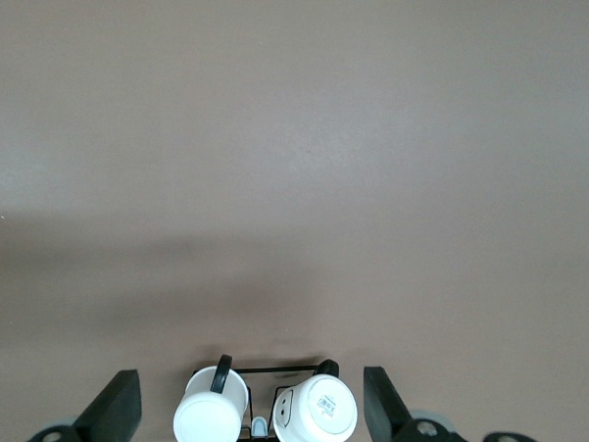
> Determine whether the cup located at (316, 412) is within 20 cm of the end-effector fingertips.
no
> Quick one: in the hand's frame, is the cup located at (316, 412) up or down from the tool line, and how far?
down: 19.5 cm
